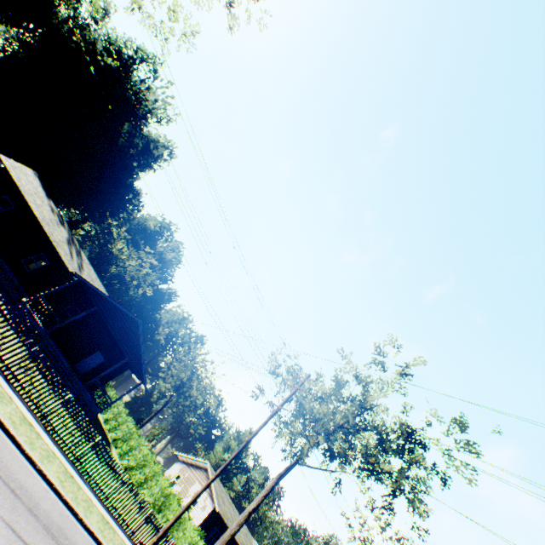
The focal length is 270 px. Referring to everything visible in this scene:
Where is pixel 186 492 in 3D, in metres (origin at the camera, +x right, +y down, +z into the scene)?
(-10.36, 26.38, 32.66)

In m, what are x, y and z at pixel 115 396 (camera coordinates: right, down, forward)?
(-20.38, 16.07, 35.34)

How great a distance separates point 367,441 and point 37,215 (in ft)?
110

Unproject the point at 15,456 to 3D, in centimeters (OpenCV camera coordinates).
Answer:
(-721, 518, 766)

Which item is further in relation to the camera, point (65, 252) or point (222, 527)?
point (222, 527)

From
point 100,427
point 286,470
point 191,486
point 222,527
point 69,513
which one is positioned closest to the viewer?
point 69,513

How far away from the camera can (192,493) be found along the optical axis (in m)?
32.2

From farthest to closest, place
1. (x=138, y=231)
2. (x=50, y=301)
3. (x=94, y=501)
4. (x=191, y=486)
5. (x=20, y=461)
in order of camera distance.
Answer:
(x=138, y=231), (x=191, y=486), (x=50, y=301), (x=94, y=501), (x=20, y=461)

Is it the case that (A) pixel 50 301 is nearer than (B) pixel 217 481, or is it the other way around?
(A) pixel 50 301

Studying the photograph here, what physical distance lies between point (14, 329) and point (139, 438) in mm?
21751

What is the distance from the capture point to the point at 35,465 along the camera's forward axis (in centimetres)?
835

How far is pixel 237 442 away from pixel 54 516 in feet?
255

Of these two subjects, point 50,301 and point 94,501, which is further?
point 50,301

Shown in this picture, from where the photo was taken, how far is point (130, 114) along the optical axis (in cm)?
4784

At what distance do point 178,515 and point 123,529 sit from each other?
274cm

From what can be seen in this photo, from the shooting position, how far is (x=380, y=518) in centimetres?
3875

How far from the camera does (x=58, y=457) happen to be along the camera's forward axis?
1031cm

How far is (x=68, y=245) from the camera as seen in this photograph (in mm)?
25844

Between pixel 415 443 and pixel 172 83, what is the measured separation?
212 feet

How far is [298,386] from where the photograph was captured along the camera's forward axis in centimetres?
1748

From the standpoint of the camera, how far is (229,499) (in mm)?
36062

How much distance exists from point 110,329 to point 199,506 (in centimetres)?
2364

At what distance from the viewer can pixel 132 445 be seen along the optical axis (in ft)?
84.9
